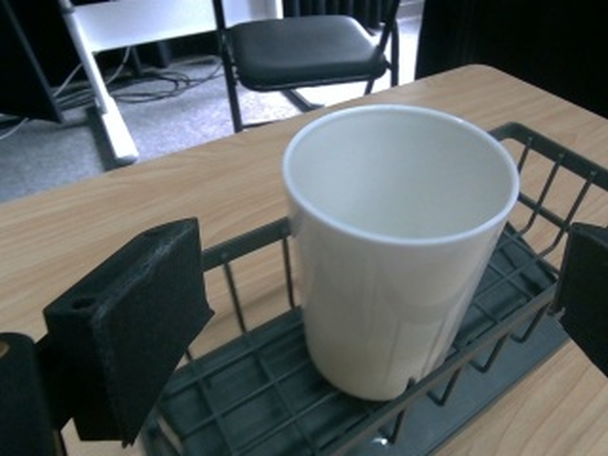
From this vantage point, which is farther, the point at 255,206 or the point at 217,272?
the point at 255,206

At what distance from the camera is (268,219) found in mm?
333

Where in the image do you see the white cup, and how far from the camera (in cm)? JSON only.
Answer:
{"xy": [399, 247], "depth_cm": 10.1}

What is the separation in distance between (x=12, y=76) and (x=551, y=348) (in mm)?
1641

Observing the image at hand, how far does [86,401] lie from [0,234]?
0.330 metres

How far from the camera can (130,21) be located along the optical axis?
1601 millimetres

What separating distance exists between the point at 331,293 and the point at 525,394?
16.4cm

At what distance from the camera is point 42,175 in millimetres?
1441

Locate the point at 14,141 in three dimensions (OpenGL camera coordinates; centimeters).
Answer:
(-106.1, 31.9, -160.2)

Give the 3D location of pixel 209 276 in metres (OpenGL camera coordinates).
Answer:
(-0.065, -0.034, -0.293)

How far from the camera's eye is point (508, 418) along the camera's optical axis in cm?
21.0

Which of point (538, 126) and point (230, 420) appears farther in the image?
point (538, 126)

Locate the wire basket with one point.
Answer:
(595, 187)

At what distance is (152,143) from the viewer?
153.8 centimetres

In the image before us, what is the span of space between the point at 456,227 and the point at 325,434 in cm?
10.5

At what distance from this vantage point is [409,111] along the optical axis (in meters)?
0.149

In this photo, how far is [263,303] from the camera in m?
0.273

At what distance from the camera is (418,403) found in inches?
7.92

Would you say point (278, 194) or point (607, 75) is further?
point (607, 75)
